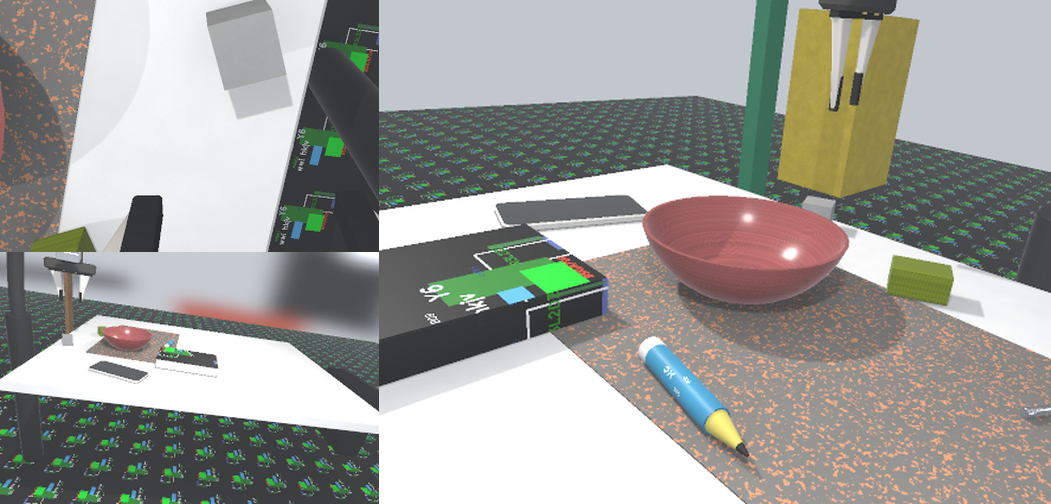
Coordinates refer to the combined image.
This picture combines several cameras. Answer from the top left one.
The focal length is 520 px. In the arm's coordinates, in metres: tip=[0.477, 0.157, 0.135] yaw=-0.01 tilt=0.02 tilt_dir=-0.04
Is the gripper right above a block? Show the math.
Block: at (246, 43)
Where the gripper would land: (226, 79)
Error right in the picture ≈ 0.009 m
Error up in the picture ≈ 0.017 m
Picture right, in the arm's axes = (cos(yaw), sin(yaw)) = (cos(-0.01), sin(-0.01)) = (1.000, -0.010)
Picture up, in the arm's axes = (-sin(yaw), cos(yaw)) = (0.010, 1.000)
Move = error right × picture right + error up × picture up = 0.009 × (1.000, -0.010) + 0.017 × (0.010, 1.000) = (0.009, 0.017) m
Goal = tip + move = (0.477, 0.157) + (0.009, 0.017) = (0.486, 0.174) m
Length of the move = √(0.009² + 0.017²) = 0.019 m
Lined up (within 0.02 m)? 0.019 < 0.02, so yes
